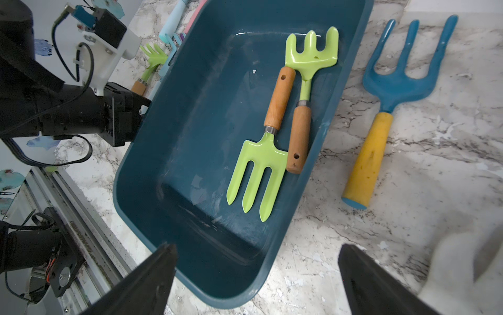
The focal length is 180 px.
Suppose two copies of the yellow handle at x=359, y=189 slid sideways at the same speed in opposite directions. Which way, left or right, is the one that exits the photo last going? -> left
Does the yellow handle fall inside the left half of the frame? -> no
